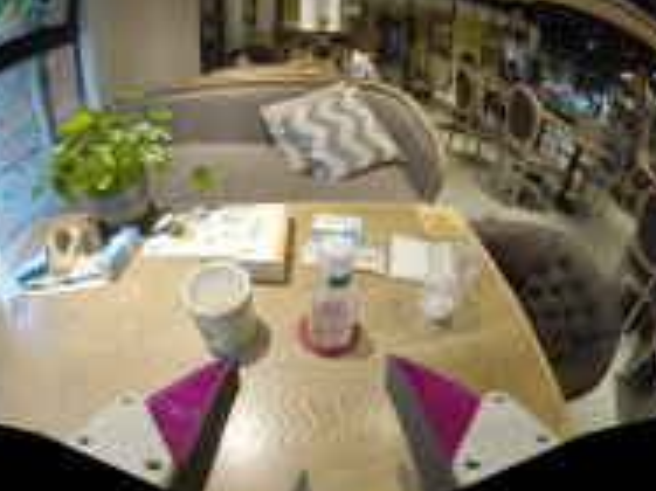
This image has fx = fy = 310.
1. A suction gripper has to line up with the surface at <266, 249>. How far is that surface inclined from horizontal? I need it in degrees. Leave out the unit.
0
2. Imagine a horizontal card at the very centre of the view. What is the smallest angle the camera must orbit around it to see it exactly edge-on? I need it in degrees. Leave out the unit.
40
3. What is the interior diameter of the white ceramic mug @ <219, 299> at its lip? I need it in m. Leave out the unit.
0.078
